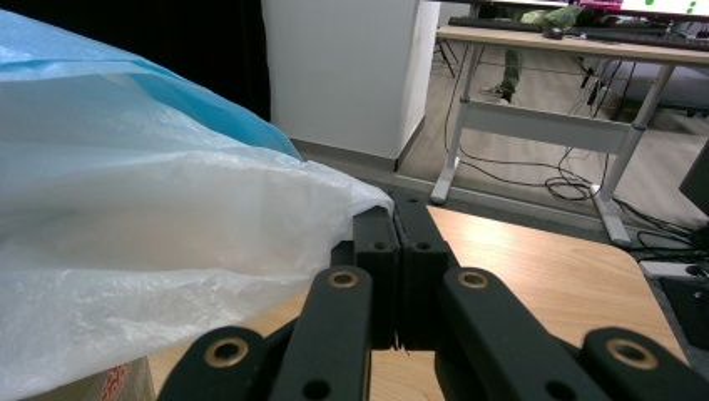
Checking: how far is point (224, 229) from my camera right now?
10.5 cm
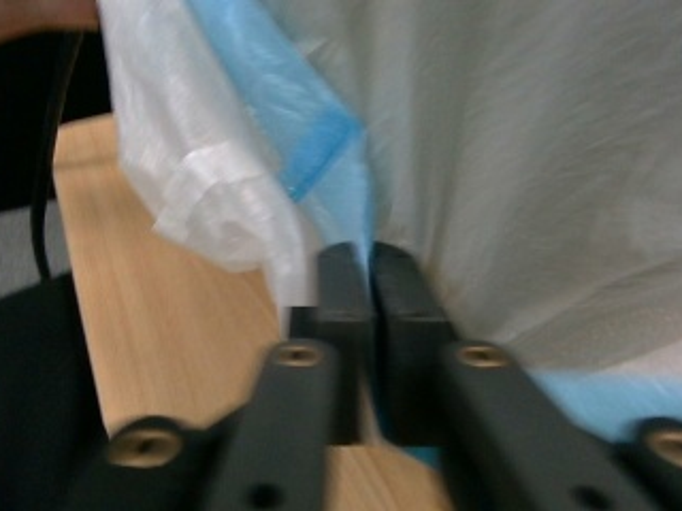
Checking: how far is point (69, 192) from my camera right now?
34.1 cm
